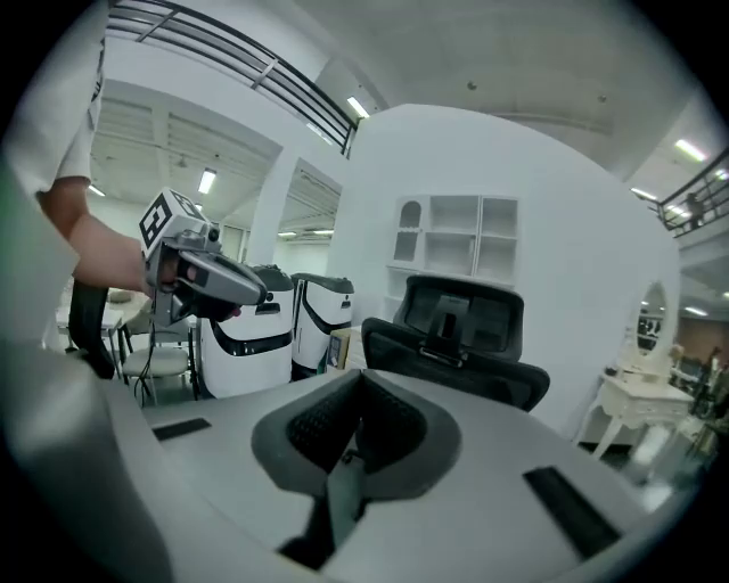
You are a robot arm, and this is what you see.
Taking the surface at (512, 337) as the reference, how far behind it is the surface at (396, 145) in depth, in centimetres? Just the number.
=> 133.6
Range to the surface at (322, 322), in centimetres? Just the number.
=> 136.7
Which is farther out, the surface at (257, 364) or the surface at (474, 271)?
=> surface at (474, 271)
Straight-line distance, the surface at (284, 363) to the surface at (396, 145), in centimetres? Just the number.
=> 242.7
